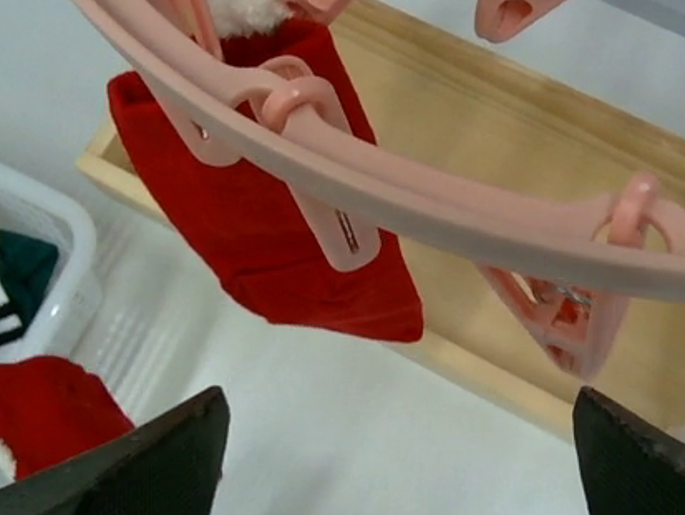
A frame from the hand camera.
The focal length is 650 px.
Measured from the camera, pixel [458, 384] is 46.9 centimetres away.
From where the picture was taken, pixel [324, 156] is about 9.8 centimetres away.
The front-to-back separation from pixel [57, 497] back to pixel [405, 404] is 38.9 centimetres.
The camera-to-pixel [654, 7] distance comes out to 56.9 centimetres.
